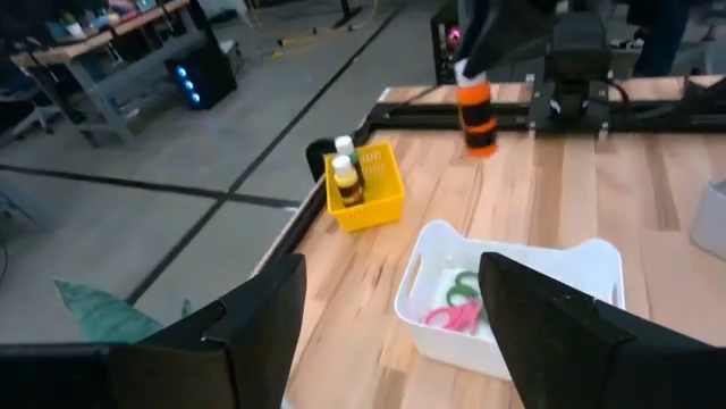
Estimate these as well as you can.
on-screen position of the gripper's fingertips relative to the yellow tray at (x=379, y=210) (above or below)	below
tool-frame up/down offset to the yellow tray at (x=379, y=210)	0.132 metres down
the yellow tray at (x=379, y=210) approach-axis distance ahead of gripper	0.408 metres
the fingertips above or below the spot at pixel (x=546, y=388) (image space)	above
